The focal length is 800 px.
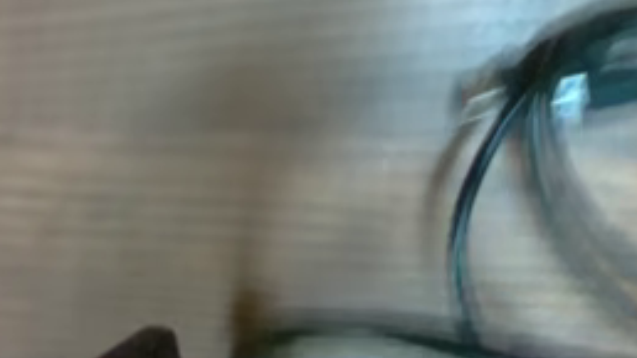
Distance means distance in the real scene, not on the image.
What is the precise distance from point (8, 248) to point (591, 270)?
18.5 cm

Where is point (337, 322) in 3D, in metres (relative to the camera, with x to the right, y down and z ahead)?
(0.007, 0.046, 0.270)

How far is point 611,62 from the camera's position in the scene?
25.1 centimetres

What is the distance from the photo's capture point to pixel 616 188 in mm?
257

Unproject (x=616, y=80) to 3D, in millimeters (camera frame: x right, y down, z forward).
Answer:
(98, -32, 252)

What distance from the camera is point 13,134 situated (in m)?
0.266

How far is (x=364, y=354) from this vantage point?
271 millimetres

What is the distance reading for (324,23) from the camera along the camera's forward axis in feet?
0.836

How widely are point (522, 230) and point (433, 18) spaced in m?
0.076

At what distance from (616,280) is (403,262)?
0.236ft

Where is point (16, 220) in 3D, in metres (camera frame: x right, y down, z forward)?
(-0.091, 0.012, 0.270)

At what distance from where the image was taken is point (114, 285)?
10.71 inches

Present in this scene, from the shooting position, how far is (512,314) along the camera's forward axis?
26.6cm

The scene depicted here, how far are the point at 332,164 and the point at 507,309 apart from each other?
0.248 feet

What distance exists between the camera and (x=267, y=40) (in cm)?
25.7

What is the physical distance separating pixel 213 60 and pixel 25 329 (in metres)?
0.102

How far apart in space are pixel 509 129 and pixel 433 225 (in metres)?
0.040

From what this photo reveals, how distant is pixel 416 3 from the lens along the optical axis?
252 millimetres
